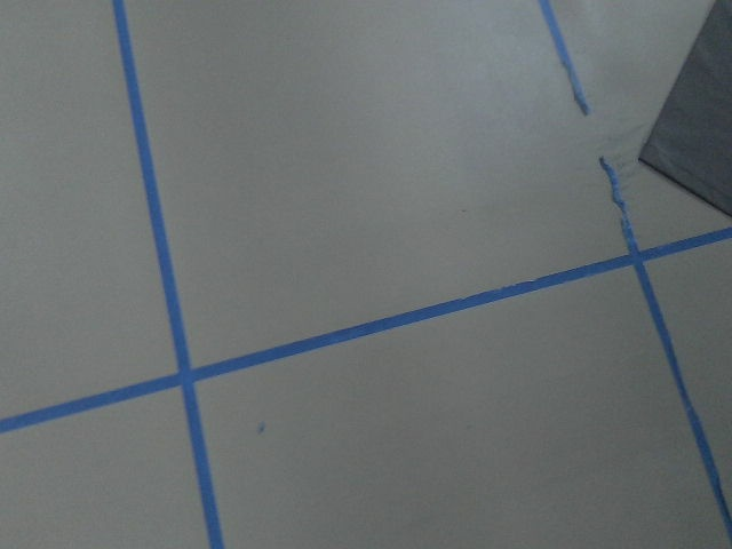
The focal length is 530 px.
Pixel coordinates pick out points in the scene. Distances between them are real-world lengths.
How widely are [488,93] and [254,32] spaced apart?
0.22m

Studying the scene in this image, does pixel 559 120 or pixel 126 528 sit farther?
pixel 559 120

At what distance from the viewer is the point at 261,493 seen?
0.41 meters

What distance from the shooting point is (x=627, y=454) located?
446 mm

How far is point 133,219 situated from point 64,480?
0.682 ft

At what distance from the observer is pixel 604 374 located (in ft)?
1.50

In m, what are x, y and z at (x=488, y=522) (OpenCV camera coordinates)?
(0.097, 0.194, 0.423)

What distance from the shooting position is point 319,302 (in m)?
0.44

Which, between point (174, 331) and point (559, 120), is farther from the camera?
point (559, 120)

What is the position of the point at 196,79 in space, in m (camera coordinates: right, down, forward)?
(-0.151, -0.176, 0.473)

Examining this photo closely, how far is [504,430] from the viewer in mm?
439

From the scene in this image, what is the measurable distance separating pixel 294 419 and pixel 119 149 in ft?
0.89

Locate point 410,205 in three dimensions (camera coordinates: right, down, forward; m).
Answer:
(0.038, -0.064, 0.470)

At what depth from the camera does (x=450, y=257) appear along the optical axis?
1.523ft

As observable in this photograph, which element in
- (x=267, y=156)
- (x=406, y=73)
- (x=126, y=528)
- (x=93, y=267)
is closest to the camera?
(x=126, y=528)

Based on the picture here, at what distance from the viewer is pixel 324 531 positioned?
0.41 m

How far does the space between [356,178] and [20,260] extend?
0.28m

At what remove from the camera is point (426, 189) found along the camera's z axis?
475 mm

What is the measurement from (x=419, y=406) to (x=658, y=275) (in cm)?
25.1

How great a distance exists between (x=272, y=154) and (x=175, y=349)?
184mm

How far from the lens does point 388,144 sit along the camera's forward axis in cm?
48.0

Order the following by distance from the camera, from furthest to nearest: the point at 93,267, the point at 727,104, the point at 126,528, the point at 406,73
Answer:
1. the point at 727,104
2. the point at 406,73
3. the point at 93,267
4. the point at 126,528

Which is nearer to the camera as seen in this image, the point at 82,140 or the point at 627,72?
the point at 82,140
